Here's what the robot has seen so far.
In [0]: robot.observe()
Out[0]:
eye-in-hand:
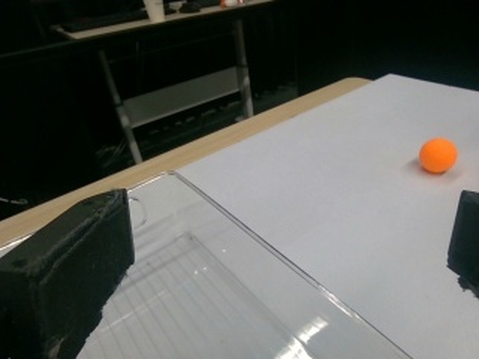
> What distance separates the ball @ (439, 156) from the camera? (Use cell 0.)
35.3cm.
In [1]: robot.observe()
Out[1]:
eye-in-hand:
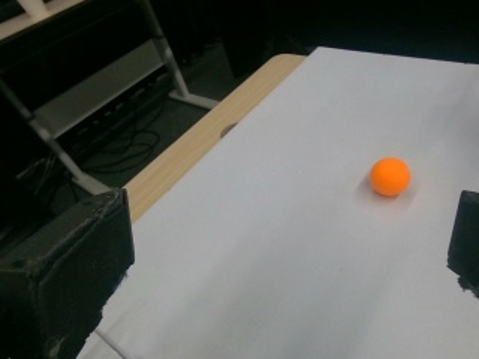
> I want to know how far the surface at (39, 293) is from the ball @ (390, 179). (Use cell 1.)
32.2cm.
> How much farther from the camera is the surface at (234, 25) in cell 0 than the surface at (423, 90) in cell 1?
131.6cm.
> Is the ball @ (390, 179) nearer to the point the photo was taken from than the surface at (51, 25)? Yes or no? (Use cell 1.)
Yes.
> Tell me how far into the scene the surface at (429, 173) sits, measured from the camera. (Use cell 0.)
37.6cm.
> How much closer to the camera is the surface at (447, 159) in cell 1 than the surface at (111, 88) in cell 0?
119.5cm.
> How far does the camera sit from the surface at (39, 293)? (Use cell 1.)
5.6cm.
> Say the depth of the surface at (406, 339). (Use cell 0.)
22.5cm.
